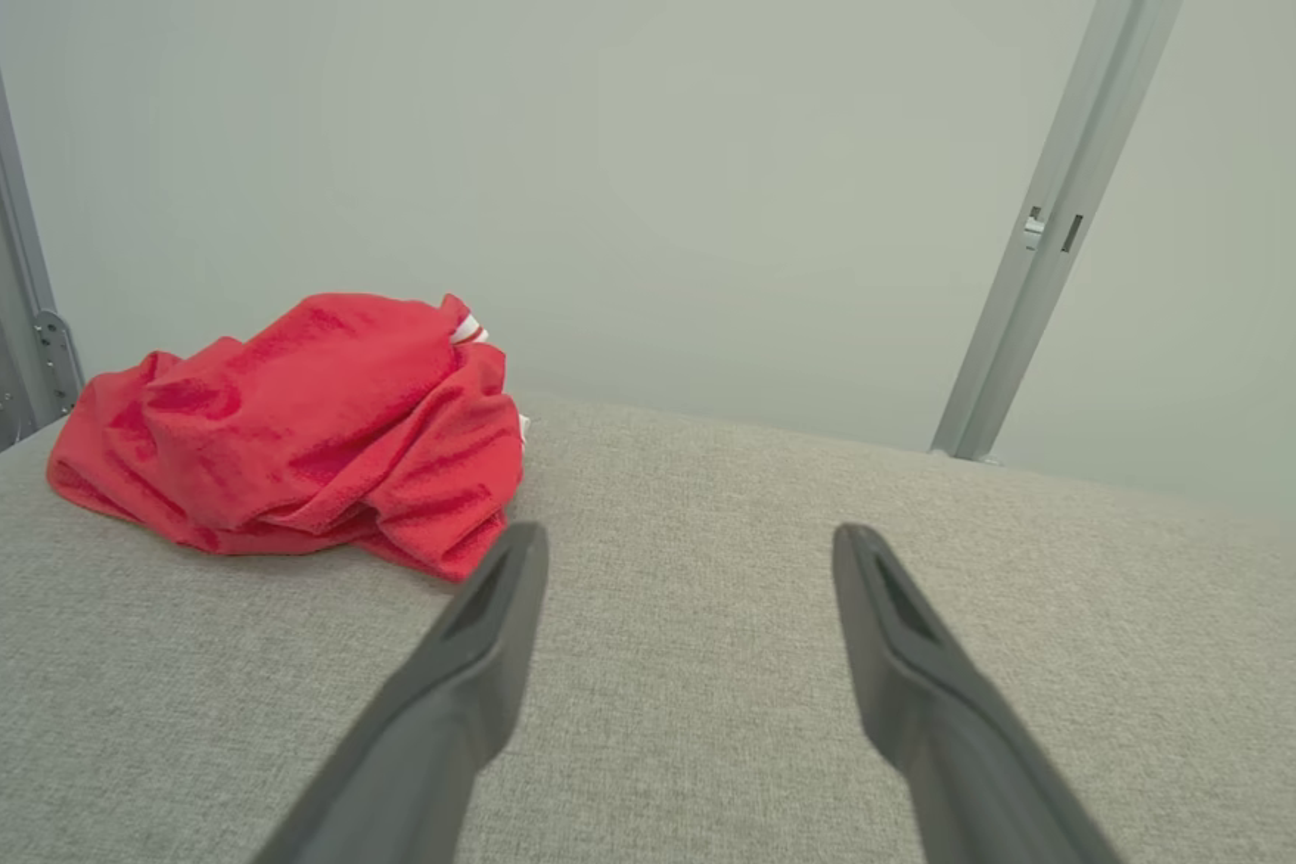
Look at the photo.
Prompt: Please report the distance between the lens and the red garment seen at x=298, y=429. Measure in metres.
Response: 0.264 metres

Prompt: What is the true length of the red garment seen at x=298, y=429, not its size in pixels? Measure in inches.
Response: 7.9 inches

